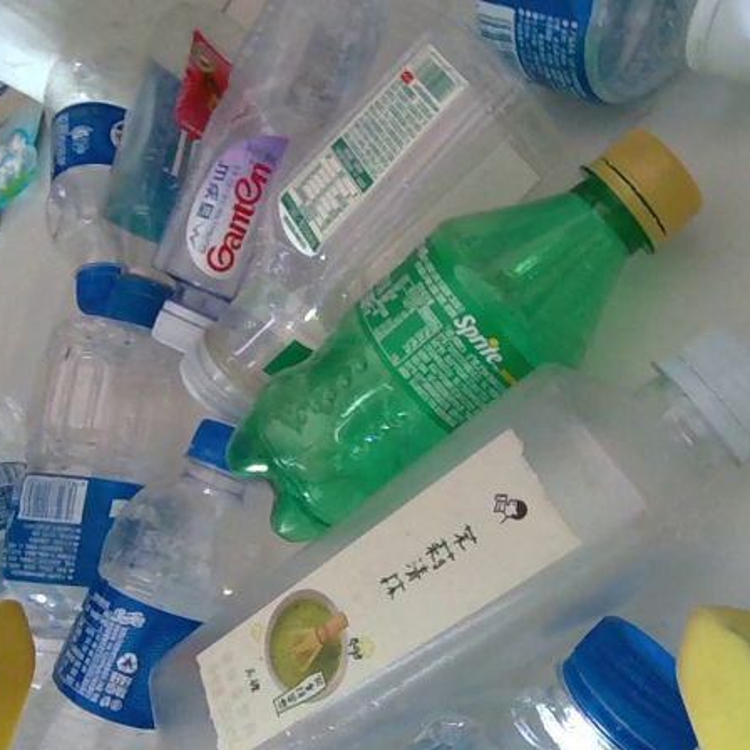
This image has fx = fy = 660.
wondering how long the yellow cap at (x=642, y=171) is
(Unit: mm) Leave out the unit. 28
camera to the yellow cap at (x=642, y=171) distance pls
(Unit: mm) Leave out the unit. 174
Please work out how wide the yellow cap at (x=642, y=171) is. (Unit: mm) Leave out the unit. 17
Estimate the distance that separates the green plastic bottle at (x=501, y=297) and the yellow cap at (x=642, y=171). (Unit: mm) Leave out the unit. 50
